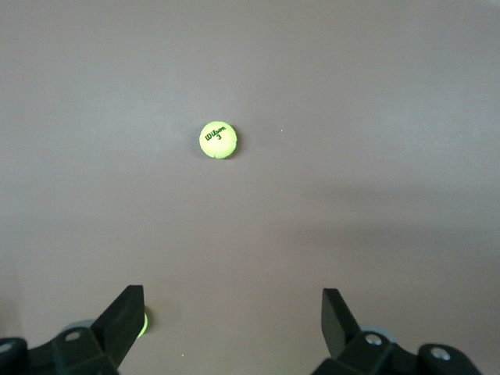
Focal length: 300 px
<question>Moving forward 50 centimetres along where it's aimed, does the hand stay short of the tennis ball at [217, 137]? (yes/no)</question>
<answer>no</answer>
<question>lateral delta fingertips to the tennis ball at [217, 137]
Give it in cm. Tell me briefly.</question>
<answer>Roughly 5.2 centimetres left for the tennis ball at [217, 137].</answer>
